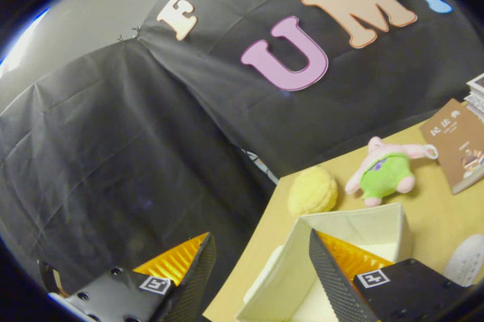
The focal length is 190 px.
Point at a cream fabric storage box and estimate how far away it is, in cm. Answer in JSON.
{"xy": [350, 216], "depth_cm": 27.0}
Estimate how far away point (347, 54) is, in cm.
53.3
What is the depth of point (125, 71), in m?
0.693
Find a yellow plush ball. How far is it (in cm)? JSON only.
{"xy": [313, 191], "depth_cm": 50.5}
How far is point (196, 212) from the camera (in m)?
0.726
